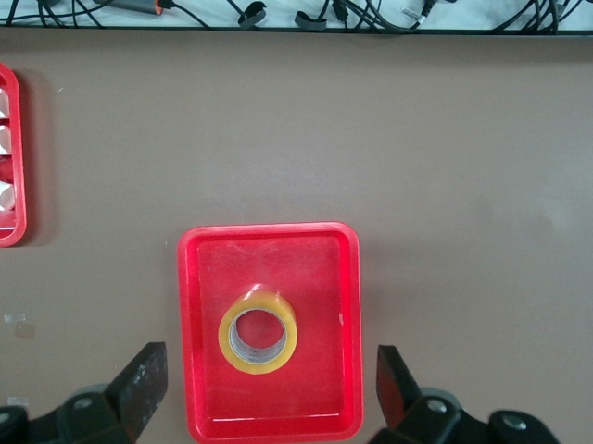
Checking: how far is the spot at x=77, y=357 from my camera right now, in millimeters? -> It's 557 millimeters away.
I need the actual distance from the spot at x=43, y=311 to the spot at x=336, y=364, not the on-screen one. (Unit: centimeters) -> I'd say 46.7 centimeters.
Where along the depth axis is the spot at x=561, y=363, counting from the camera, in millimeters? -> The spot at x=561, y=363 sits about 571 millimeters away.
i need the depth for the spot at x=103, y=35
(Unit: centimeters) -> The camera is 53.9 centimeters from the spot at x=103, y=35.
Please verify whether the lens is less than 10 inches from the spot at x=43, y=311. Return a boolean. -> False
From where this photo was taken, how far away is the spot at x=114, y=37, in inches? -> 21.2 inches from the camera.
